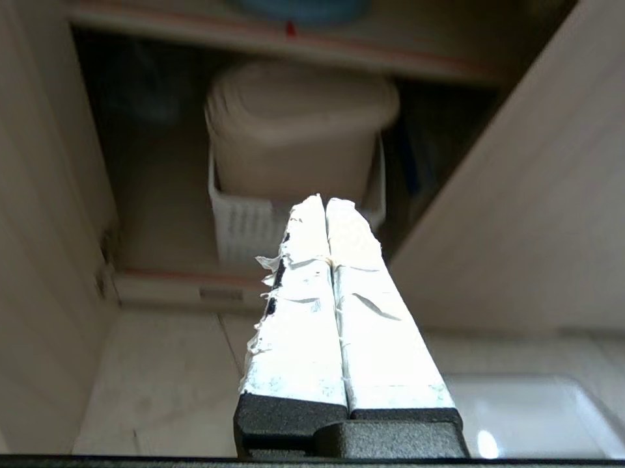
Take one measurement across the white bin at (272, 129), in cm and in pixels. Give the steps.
True span ~ 22.5 cm
Opposite edges: (207, 122), (374, 142)
Span in pixels = sqrt((374 - 207)**2 + (142 - 122)**2) = 168 px
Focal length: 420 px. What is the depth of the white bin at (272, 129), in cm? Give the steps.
Distance from the camera = focal length * true span / span in pixels = 420 * 22.5 / 168 = 56.2 cm
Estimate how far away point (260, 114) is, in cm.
51.3
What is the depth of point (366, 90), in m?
0.550
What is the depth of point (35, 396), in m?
0.443
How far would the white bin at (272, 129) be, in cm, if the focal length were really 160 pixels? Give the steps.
Distance from the camera = focal length * true span / span in pixels = 160 * 22.5 / 168 = 21.4 cm
